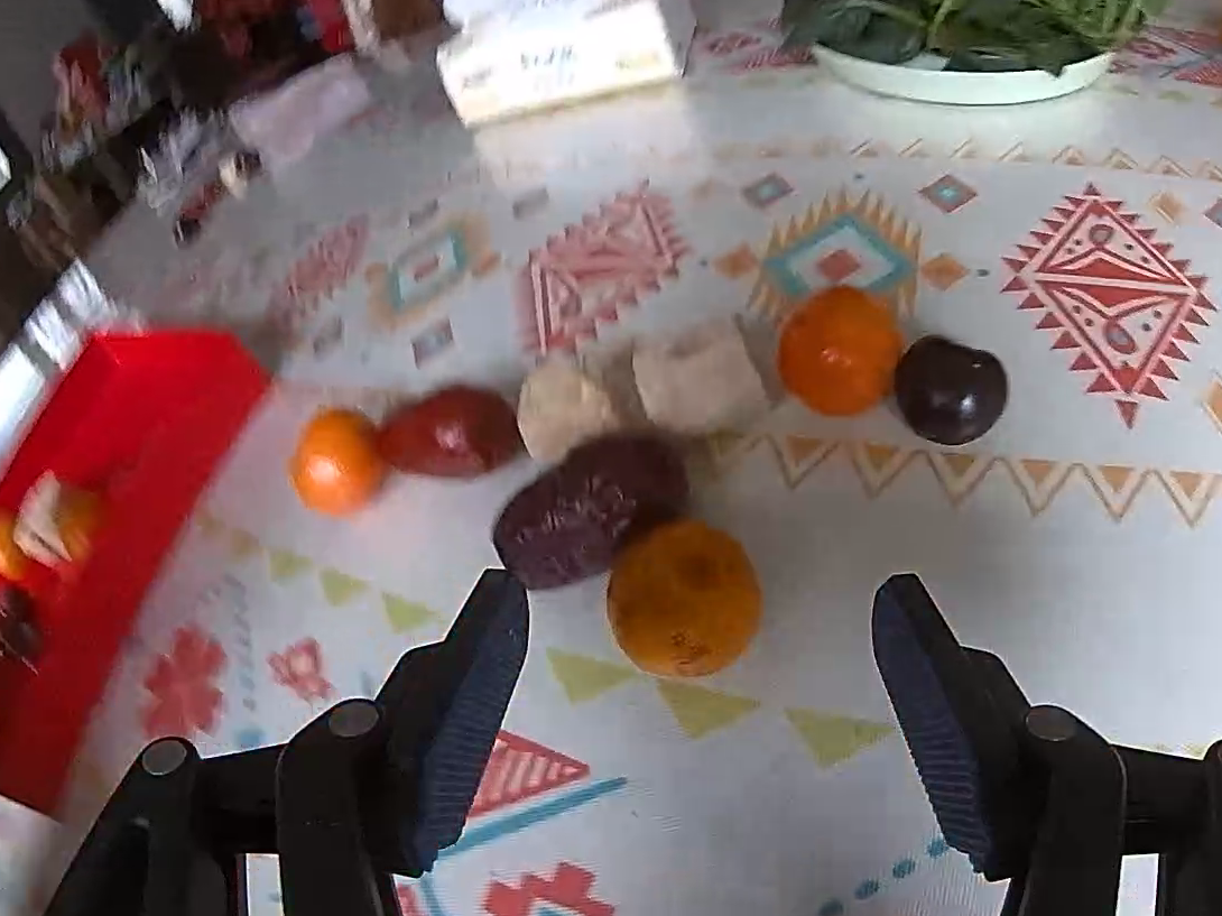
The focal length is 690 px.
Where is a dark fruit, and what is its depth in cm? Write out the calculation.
Location: (946, 387)
Edges: (934, 441), (963, 345)
Size in the image = sqrt((963 - 934)**2 + (441 - 345)**2) = 100 px
Real size ~ 2.4 cm
Depth = focal length * real size / size in the image = 690 * 2.4 / 100 = 16.6 cm
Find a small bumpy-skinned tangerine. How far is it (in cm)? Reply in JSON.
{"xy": [685, 600], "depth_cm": 13.1}
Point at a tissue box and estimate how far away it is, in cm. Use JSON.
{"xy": [629, 33], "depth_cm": 32.5}
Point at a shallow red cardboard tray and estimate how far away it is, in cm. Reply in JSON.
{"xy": [144, 417], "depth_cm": 29.1}
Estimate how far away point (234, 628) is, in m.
0.189
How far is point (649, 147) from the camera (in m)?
0.307
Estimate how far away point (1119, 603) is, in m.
0.131
